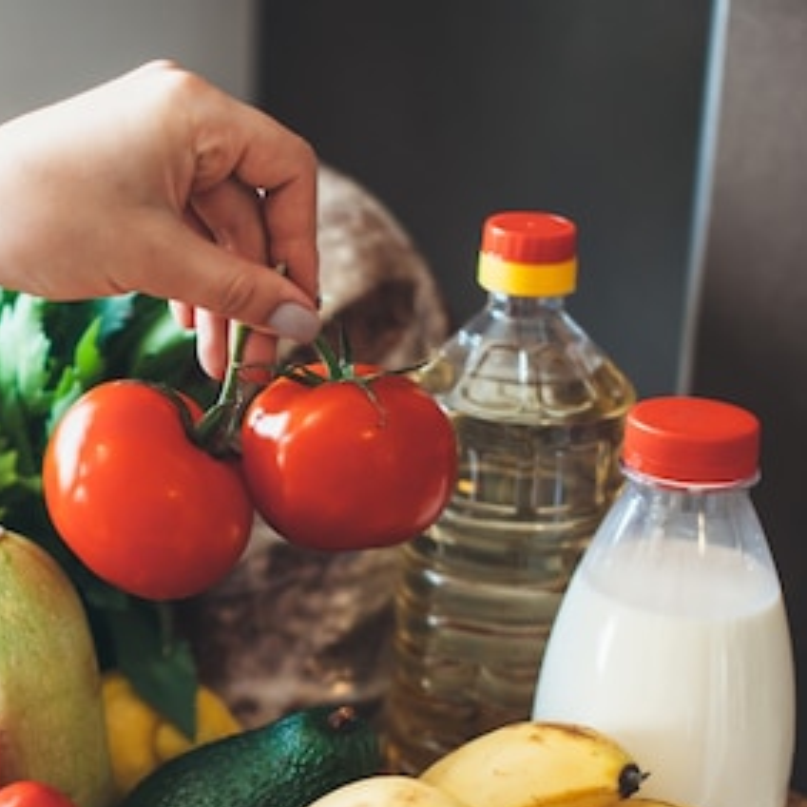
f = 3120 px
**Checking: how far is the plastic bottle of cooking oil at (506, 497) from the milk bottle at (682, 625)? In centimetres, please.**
15.1 cm or so.

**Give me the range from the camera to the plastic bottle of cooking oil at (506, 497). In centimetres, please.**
Somewhere near 113.7 cm.

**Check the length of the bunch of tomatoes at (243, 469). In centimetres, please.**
Somewhere around 13.6 cm.

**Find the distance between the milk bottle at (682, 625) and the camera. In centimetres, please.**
I'd estimate 99.8 cm.

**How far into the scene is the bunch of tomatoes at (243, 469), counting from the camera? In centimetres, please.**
The bunch of tomatoes at (243, 469) sits about 104.5 cm away.

